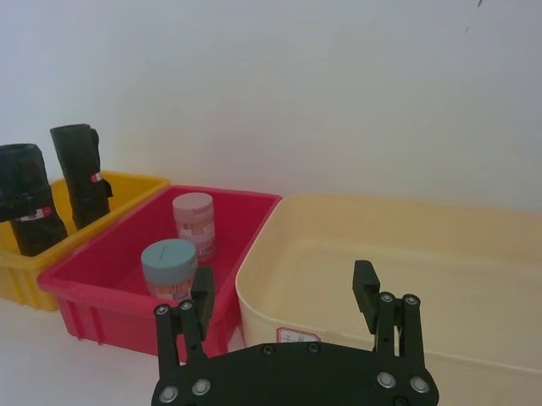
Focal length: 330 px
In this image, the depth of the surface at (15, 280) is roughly 35 cm.
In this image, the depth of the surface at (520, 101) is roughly 39 cm.
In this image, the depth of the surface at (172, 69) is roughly 50 cm.
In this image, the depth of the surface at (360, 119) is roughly 45 cm.
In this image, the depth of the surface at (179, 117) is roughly 54 cm.
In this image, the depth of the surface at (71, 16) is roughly 52 cm.
